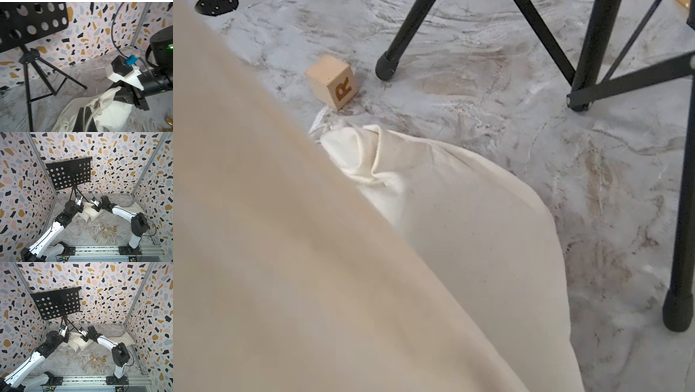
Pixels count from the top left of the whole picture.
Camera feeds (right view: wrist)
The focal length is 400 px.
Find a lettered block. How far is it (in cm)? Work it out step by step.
Location: (332, 81)
Edges: (317, 97), (350, 65)
Size in the image = sqrt((350 - 317)^2 + (97 - 65)^2) = 46 px
True size ≈ 4.2 cm
Distance = focal length * true size / size in the image = 400 * 4.2 / 46 = 36.5 cm
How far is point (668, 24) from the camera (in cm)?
42.2
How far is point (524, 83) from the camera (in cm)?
38.4
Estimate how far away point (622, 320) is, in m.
0.274
